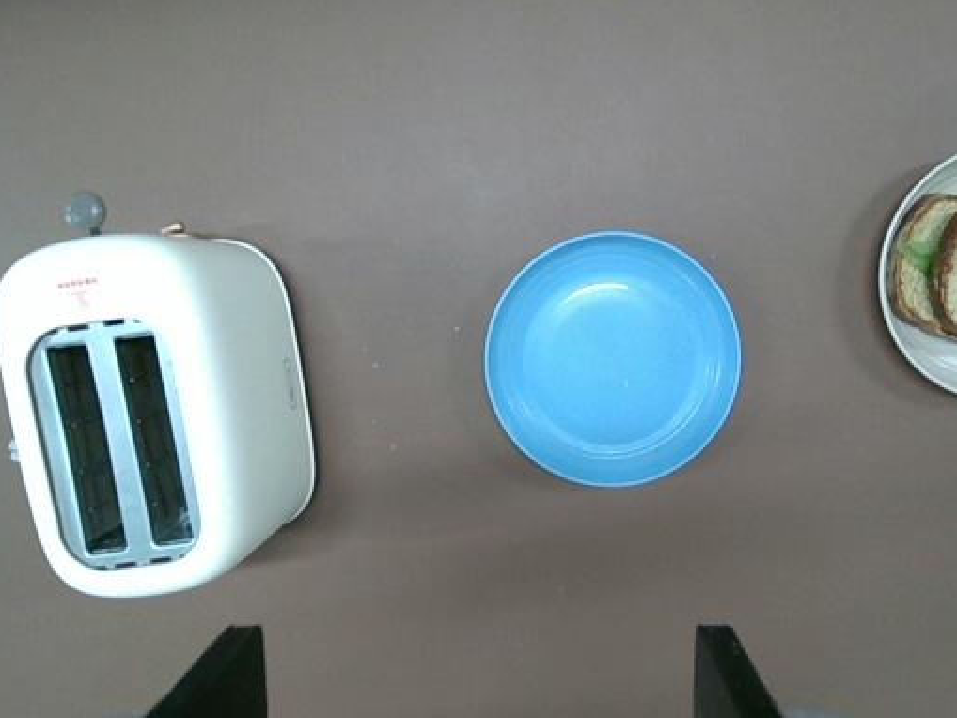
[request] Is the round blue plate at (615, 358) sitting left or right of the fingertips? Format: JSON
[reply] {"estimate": "right"}
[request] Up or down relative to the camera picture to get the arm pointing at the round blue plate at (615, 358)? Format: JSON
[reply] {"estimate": "up"}
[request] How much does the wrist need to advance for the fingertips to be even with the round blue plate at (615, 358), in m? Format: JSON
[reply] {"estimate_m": 0.418}
